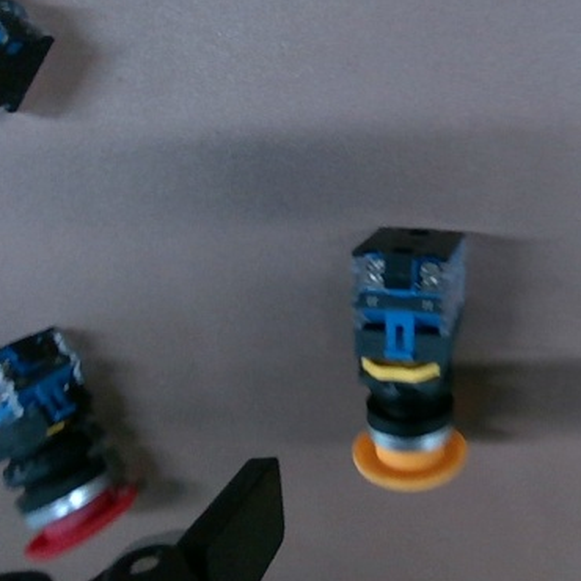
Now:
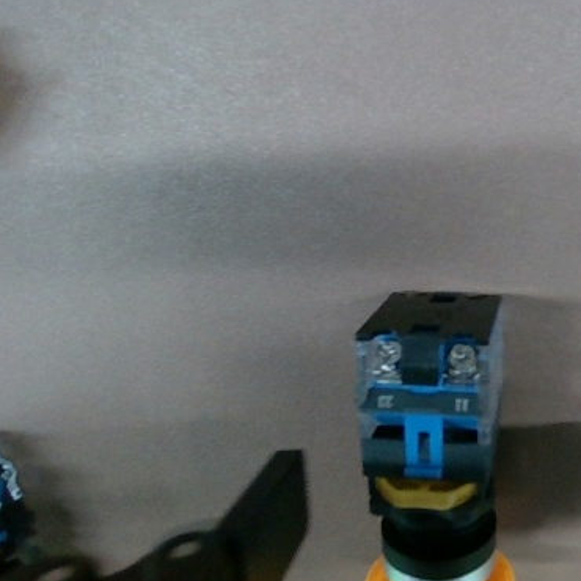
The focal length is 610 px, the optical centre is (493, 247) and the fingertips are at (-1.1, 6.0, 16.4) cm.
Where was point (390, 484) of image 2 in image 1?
[374, 363]
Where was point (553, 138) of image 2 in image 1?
[508, 113]
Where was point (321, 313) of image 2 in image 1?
[325, 241]
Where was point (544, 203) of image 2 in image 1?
[499, 162]
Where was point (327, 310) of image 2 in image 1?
[330, 239]
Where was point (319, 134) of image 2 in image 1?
[328, 102]
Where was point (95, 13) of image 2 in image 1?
[155, 0]
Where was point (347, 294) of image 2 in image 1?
[346, 227]
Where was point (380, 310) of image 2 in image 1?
[371, 238]
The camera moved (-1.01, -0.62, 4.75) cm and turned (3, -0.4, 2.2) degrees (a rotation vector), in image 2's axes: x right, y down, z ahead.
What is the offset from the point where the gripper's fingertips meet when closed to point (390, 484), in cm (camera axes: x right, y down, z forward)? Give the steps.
In image 1: (374, 363)
Lens distortion: small
With the camera's turn undone = (374, 363) rotated by (-3, 0.4, -2.2) degrees = (382, 401)
Shift in y = 401 − 484 = -83 px
Pixels from centre = 401 − 247 = 154 px
Depth = (focal length × move down − pixels from centre × move ahead) / shift = (610 × (-0.62) − 154 × 4.75) / (-83) = (-378.2 − 731.5) / (-83) = -1109.7 / (-83) = 13.4 cm
Right of the camera = (x − centre x) × depth / focal length = (390 − 493) × 13.4 / 610 = -2.3 cm
Down from the camera = (y − centre y) × depth / focal length = (484 − 247) × 13.4 / 610 = 5.2 cm
From the fingertips = (right, down, depth) − fingertips = (-2.3, 5.2, 13.4) − (-1.1, 6.0, 16.4) = (-1.2, -0.8, -3.0) cm
Between the fingers? maybe
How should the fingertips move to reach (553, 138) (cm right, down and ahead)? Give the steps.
In image 1: (508, 113)
Lens distortion: small
With the camera's turn undone = (508, 113) rotated by (-3, 0.4, -2.2) degrees = (508, 146)
Shift in x = 508 − 553 = -45 px
Pixels from centre = 508 − 493 = 15 px
Depth = (focal length × move right − pixels from centre × move ahead) / shift = (610 × (-1.01) − 15 × 4.75) / (-45) = (-616.1 − 71.25) / (-45) = -687.35 / (-45) = 15.3 cm
Right of the camera = (x − centre x) × depth / focal length = (553 − 493) × 15.3 / 610 = 1.5 cm
Down from the camera = (y − centre y) × depth / focal length = (138 − 247) × 15.3 / 610 = -2.7 cm
From the fingertips = (right, down, depth) − fingertips = (1.5, -2.7, 15.3) − (-1.1, 6.0, 16.4) = (2.6, -8.7, -1.1) cm
Between the fingers? no
